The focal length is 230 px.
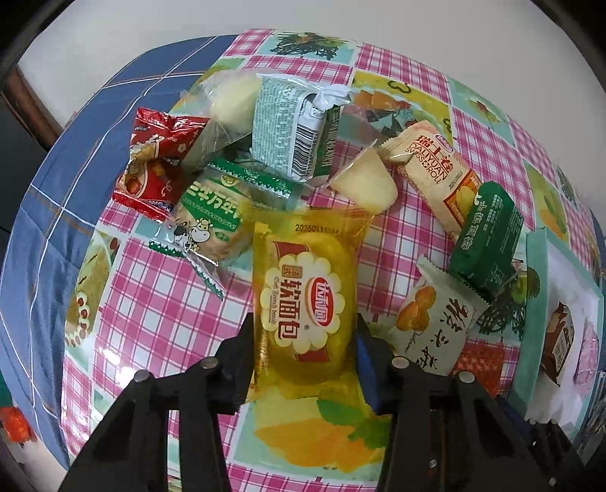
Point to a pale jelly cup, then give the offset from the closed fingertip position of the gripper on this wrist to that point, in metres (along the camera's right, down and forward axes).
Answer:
(363, 186), offset (0.036, -0.078, -0.004)

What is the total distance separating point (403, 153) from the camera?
0.136m

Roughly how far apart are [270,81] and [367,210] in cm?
10.0

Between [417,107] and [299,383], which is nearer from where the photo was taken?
[299,383]

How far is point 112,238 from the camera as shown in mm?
140

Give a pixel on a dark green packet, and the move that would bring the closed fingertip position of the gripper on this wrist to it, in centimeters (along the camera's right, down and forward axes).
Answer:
[486,235], offset (11.7, -5.1, -1.8)

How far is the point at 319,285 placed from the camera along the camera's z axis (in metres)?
0.093

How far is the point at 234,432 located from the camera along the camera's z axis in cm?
11.1

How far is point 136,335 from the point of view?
0.403 ft

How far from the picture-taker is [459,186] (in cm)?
13.2

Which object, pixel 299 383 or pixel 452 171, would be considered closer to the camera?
pixel 299 383

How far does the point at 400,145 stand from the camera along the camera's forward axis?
140 millimetres

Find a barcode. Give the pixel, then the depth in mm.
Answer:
(299, 132), 117 mm

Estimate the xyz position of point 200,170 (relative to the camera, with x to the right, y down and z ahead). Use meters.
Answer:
(-0.078, -0.069, 0.158)

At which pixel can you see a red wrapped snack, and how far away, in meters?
(159, 162), 0.126 meters

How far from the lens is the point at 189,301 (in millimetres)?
132

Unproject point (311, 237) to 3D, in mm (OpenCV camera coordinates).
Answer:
(4, -10, 100)

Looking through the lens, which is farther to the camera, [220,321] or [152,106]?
[152,106]

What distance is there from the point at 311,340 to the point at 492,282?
12.8cm

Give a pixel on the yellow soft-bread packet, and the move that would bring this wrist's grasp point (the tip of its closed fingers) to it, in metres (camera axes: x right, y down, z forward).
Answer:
(303,298), offset (0.001, -0.020, -0.039)

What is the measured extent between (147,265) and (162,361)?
0.216 feet

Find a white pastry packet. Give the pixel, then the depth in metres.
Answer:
(435, 322), 0.114 metres

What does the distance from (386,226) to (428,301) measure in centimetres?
6.0
